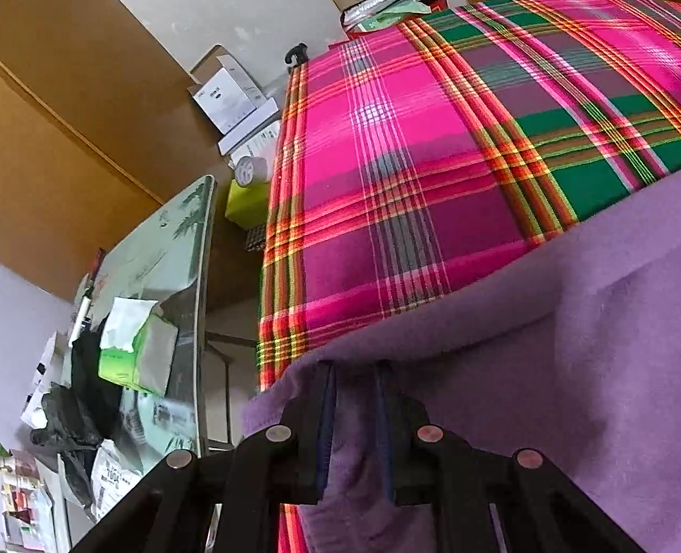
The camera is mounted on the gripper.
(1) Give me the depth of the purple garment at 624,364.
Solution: 88 millimeters.
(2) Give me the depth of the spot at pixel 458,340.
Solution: 116 millimeters.
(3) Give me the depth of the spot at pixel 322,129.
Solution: 235 millimeters.
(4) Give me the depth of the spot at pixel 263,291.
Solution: 187 millimeters.
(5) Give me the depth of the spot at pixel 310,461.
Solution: 71 millimeters.
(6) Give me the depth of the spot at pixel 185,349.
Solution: 375 millimeters.
